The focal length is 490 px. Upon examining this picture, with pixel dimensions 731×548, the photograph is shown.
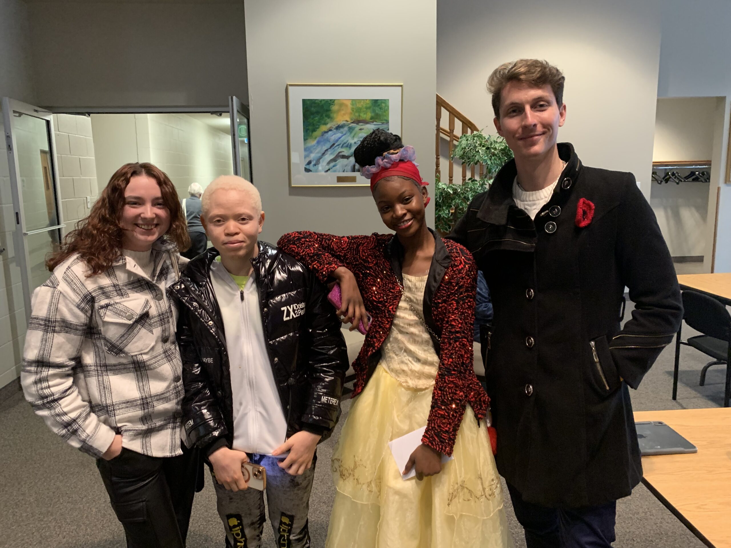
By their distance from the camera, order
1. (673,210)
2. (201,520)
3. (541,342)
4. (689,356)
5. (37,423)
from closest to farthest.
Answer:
(541,342) < (201,520) < (37,423) < (689,356) < (673,210)

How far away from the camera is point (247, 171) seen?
4082mm

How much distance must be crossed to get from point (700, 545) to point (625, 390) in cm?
133

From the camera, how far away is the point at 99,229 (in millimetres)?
1268

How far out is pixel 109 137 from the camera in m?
5.95

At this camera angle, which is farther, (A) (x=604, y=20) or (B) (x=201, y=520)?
(A) (x=604, y=20)

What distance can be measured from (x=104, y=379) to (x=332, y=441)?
1832 millimetres

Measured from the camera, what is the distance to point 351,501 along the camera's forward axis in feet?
4.10

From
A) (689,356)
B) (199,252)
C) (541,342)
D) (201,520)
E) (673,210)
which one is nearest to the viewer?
(541,342)

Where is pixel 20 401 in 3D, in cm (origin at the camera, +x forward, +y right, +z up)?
(364, -256, -94)

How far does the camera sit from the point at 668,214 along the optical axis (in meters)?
7.53

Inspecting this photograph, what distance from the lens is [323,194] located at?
3789 millimetres

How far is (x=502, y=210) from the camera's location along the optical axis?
124 centimetres

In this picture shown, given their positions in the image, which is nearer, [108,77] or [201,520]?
[201,520]

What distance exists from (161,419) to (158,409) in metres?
0.04

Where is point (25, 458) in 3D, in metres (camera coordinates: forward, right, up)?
(2.81, -1.94, -1.06)

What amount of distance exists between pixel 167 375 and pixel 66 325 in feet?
0.90

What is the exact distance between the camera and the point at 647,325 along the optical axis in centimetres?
114

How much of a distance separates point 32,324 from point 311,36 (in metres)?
3.01

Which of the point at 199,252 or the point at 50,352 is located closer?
the point at 50,352

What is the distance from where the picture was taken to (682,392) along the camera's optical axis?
346 cm

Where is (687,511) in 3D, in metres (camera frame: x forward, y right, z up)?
(1.12, 0.74, -0.54)

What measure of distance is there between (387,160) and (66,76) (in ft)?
14.4
